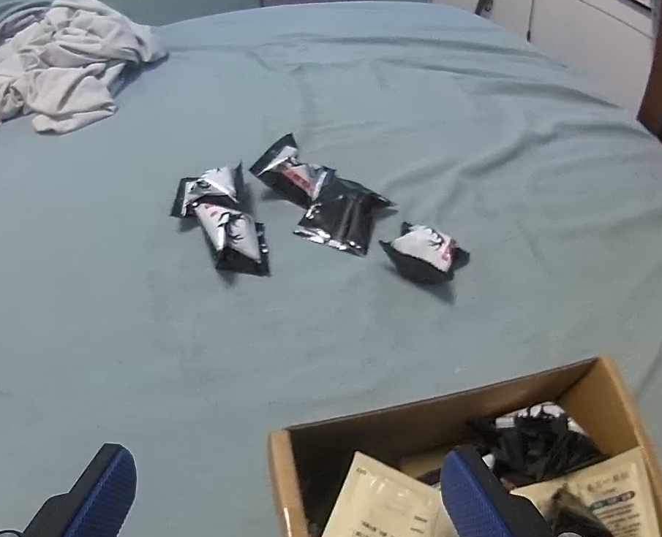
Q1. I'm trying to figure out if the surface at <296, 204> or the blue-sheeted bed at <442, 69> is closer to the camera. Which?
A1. surface at <296, 204>

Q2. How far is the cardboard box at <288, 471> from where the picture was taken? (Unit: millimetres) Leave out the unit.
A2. 149

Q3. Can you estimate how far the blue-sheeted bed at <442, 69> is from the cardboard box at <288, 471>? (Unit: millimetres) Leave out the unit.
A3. 587

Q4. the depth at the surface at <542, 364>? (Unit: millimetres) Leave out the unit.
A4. 276

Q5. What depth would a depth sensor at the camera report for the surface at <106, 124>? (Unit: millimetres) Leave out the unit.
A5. 474

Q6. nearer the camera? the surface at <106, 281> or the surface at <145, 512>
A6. surface at <145, 512>

